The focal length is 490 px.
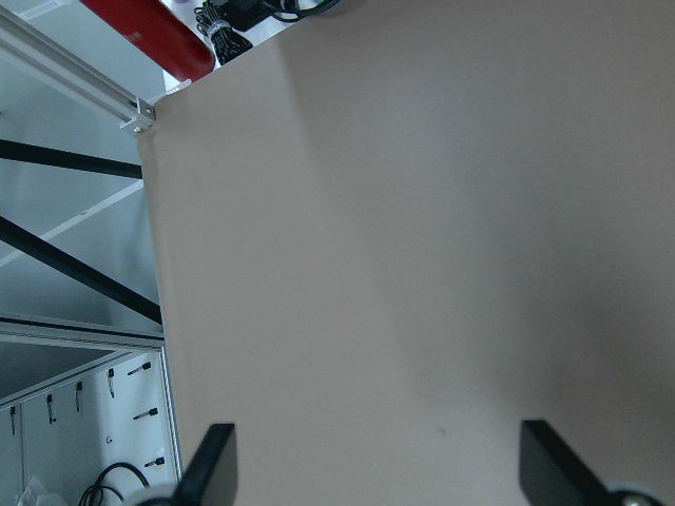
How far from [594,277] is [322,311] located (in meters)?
0.230

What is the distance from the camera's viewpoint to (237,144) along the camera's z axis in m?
0.536

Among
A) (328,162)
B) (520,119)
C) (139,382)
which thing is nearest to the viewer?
(520,119)

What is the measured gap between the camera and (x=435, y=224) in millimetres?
436

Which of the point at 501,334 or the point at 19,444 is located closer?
the point at 501,334

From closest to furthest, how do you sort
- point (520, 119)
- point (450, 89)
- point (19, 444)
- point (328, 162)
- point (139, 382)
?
point (520, 119) < point (450, 89) < point (328, 162) < point (139, 382) < point (19, 444)

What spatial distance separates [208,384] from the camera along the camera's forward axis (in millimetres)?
488

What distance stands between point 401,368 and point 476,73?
0.276m

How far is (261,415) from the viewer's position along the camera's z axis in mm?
460

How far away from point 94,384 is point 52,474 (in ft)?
0.874

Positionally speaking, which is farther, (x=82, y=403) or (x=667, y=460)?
(x=82, y=403)

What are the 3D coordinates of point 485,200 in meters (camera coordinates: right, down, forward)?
(0.127, -0.047, 0.424)

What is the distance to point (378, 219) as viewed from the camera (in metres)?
0.457

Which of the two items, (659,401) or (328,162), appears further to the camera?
(328,162)

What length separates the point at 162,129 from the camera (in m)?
0.579

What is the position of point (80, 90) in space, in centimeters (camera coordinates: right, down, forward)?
(-26.4, -17.0, 50.3)

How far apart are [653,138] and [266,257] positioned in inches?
13.83

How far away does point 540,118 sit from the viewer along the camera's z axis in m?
0.421

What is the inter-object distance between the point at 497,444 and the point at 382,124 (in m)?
0.301

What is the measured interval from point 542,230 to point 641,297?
87 mm

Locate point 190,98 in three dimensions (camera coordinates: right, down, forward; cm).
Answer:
(-17.3, -18.4, 57.4)

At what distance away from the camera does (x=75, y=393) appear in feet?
4.464

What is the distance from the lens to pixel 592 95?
0.409 meters
